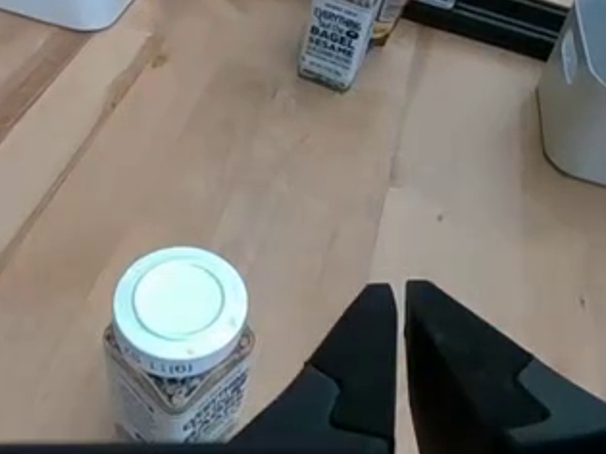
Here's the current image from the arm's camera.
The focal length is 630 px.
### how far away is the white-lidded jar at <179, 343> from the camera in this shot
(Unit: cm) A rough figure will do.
around 20 centimetres

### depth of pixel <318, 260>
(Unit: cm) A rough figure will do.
around 36 centimetres

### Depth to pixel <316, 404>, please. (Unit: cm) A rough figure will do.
around 7 centimetres

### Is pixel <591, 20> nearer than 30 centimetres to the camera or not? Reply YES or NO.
NO

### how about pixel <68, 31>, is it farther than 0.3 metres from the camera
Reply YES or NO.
YES

